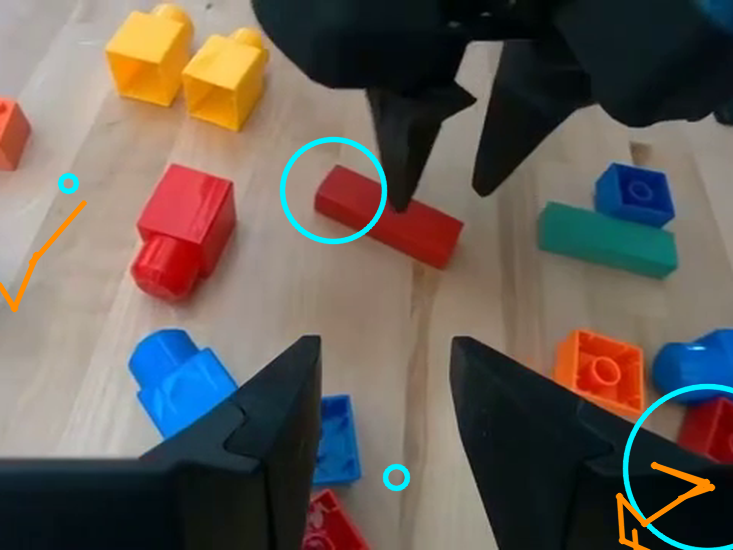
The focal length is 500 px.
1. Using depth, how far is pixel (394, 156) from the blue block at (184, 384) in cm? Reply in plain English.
Somewhere around 12.6 centimeters.
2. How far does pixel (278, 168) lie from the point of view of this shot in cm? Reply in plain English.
Depth: 27.7 centimeters.
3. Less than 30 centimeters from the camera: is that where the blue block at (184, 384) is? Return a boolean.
True
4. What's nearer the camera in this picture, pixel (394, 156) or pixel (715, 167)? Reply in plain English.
Pixel (394, 156) is in front.
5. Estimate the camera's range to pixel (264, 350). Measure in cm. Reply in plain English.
It's roughly 22.3 centimeters from the lens.
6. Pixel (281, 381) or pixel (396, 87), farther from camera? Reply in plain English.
The farther one is pixel (396, 87).
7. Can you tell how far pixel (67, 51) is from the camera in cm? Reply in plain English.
Roughly 29.3 centimeters.
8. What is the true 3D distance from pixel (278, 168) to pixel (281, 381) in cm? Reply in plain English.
Estimated: 21.3 centimeters.
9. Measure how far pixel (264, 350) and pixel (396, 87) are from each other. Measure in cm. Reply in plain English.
It comes to 12.8 centimeters.
